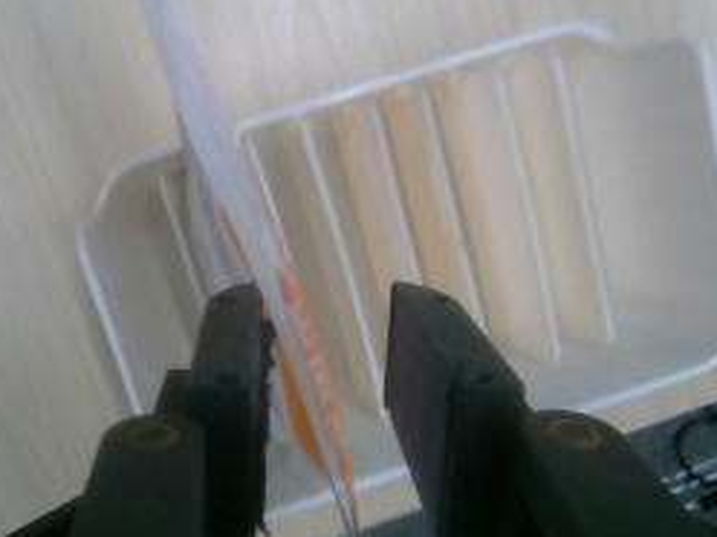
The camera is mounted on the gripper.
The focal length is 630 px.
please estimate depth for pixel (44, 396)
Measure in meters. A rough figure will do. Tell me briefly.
It's roughly 0.29 m from the lens.
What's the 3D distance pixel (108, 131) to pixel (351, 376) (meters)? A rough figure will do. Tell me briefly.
About 0.17 m, straight-line.
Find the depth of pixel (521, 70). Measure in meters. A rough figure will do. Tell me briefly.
The camera is 0.28 m from pixel (521, 70).
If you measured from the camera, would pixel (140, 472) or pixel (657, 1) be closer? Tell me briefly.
Pixel (140, 472) sits closer.
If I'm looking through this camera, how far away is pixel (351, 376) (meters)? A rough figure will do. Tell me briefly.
The depth is 0.32 m.
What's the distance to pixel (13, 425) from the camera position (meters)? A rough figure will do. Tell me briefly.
0.29 m or so.
